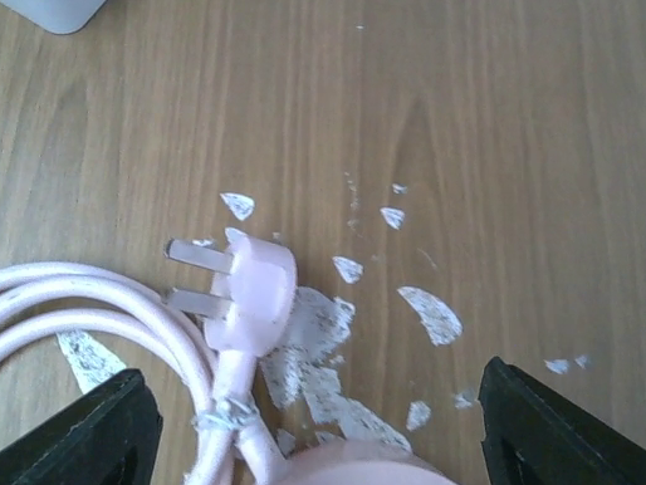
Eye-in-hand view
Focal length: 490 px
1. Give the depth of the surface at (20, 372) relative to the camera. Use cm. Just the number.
16.0
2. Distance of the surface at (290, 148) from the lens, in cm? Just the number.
18.9
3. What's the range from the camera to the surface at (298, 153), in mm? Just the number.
190
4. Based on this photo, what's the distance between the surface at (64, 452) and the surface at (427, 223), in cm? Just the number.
15.2
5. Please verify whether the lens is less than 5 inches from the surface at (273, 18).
no
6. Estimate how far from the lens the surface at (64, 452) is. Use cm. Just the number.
6.4
